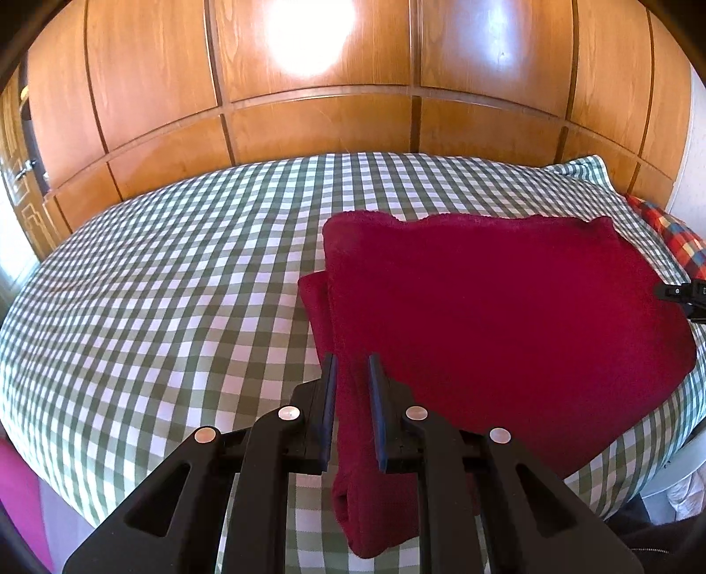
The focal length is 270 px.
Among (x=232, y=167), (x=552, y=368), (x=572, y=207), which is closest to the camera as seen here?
(x=552, y=368)

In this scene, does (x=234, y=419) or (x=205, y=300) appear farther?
(x=205, y=300)

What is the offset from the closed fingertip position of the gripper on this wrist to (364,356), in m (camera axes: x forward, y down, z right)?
(0.019, 0.001, 0.006)

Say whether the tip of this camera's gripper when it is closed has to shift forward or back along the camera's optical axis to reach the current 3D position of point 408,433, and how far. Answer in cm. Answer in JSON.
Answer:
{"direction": "back", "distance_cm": 6.0}

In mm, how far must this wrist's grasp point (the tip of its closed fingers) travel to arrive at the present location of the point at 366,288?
72

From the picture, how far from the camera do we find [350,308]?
0.584 ft

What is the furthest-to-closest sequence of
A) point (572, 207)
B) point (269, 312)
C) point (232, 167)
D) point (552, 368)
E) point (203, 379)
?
point (232, 167) > point (572, 207) > point (269, 312) > point (203, 379) > point (552, 368)

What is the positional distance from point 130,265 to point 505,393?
446 millimetres

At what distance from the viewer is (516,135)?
1.503ft

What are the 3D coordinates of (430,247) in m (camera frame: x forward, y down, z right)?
(0.221, -0.039, 0.066)

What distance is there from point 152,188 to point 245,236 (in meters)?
0.489

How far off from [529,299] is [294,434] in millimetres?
192

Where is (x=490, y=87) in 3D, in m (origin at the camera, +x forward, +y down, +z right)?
(0.385, -0.425, 0.284)

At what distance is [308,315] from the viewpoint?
0.690 ft

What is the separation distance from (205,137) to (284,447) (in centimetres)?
62.4

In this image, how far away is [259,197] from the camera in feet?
1.201

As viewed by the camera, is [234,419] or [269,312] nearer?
[234,419]

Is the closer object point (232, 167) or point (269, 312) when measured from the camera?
point (269, 312)

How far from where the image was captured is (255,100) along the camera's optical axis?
0.414m

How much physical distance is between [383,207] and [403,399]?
10.96 inches

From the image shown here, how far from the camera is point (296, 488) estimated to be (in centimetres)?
12.6

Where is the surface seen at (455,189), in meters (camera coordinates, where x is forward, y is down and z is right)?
(0.359, -0.153, 0.151)

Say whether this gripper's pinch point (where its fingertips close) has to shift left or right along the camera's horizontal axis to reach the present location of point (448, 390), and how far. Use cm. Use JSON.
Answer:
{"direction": "right", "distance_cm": 5.4}

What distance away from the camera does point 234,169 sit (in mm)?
463

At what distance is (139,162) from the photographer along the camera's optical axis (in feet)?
1.502

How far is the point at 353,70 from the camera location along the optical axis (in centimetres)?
38.4

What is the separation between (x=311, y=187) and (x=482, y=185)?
0.883 ft
